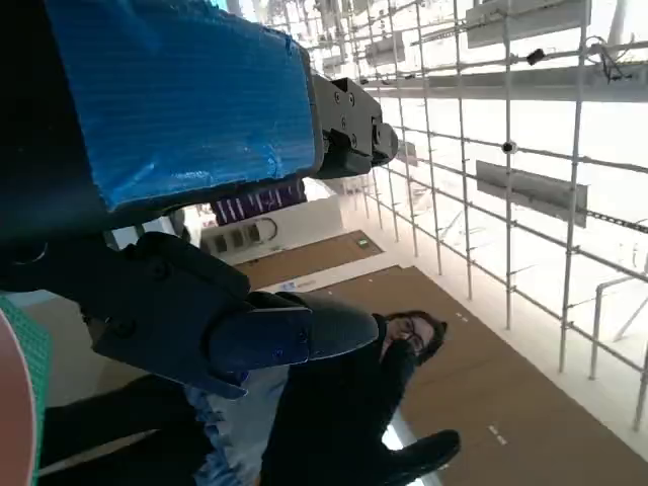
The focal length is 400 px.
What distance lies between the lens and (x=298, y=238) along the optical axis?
16.234 feet

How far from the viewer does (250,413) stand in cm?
111.2

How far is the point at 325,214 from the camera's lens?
5026 millimetres

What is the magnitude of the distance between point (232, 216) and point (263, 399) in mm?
619

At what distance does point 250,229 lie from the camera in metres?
4.773

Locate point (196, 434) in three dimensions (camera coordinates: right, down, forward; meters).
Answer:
(-0.362, 0.546, 1.136)

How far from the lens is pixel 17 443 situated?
0.257 metres

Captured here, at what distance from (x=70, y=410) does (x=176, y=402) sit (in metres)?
0.310

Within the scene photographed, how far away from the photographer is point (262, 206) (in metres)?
1.403

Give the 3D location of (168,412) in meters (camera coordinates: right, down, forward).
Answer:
(-0.446, 0.484, 1.142)

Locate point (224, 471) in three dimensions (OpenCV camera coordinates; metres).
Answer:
(-0.275, 0.631, 1.100)

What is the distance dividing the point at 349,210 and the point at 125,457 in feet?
15.221

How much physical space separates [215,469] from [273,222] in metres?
3.865

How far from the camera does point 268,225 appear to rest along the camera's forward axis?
4.830m

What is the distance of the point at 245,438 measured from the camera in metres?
1.105

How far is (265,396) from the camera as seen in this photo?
44.59 inches
